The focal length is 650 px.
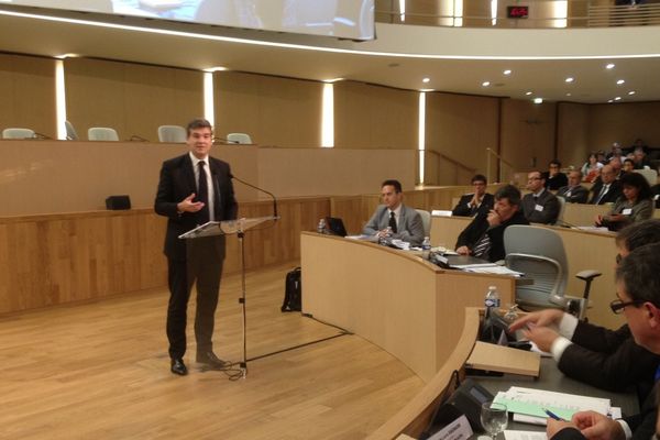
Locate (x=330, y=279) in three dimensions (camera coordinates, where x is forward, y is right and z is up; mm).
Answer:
(5586, 5, -515)

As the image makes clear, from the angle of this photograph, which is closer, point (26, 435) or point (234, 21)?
point (26, 435)

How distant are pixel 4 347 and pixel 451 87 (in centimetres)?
1246

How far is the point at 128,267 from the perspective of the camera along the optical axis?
22.7 feet

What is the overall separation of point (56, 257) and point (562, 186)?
7688 millimetres

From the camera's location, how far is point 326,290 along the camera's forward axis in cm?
568

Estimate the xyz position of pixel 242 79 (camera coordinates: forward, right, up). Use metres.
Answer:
(12.69, -1.71, 2.74)

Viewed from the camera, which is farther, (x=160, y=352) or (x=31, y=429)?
(x=160, y=352)

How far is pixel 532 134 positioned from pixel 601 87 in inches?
134

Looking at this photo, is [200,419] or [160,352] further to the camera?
[160,352]

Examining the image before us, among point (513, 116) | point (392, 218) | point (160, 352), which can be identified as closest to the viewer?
point (160, 352)

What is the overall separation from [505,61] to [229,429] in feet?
32.3

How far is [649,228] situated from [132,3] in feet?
23.5

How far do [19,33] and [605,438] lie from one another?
9024 millimetres

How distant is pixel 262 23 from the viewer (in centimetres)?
883

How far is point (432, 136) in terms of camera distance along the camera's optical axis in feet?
54.1

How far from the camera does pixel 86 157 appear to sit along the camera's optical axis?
686 cm

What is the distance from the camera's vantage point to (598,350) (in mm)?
2320

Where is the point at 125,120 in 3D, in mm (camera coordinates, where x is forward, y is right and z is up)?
(11195, -3512, 1714)

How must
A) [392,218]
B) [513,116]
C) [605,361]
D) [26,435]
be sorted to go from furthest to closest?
[513,116]
[392,218]
[26,435]
[605,361]

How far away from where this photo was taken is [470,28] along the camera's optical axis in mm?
11219

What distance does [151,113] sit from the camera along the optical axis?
37.9ft

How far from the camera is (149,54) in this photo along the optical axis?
10.5 metres
